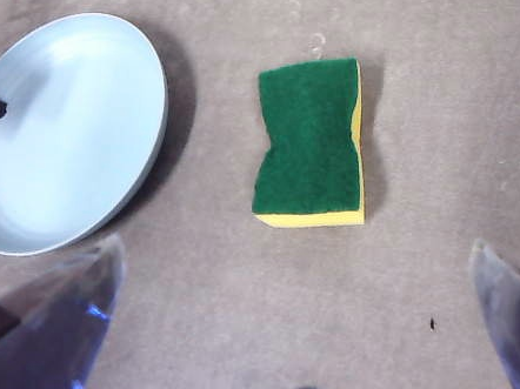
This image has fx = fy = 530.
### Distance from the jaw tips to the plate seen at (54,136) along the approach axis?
about 0.290 metres

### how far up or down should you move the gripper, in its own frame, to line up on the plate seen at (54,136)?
0.071 metres down

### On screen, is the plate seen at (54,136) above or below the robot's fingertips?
above

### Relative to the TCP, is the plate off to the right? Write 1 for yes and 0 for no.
0

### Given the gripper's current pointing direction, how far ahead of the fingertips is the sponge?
about 0.184 metres

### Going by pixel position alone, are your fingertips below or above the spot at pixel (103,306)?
above

